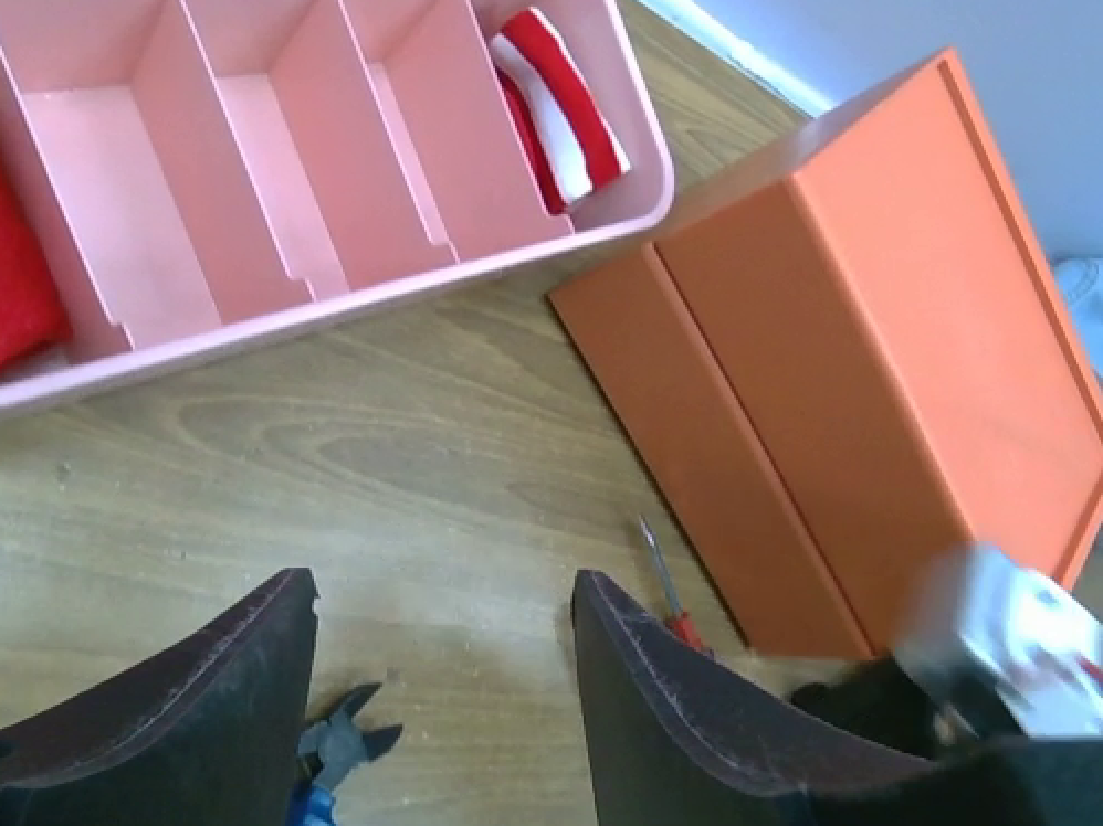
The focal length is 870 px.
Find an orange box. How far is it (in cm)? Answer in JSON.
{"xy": [836, 361], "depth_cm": 33.9}
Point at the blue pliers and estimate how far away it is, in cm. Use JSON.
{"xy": [334, 745], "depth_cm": 32.3}
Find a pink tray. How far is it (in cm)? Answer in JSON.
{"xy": [290, 184], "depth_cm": 35.9}
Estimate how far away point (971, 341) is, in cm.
36.9
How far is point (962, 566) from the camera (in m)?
0.246
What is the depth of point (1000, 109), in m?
0.603
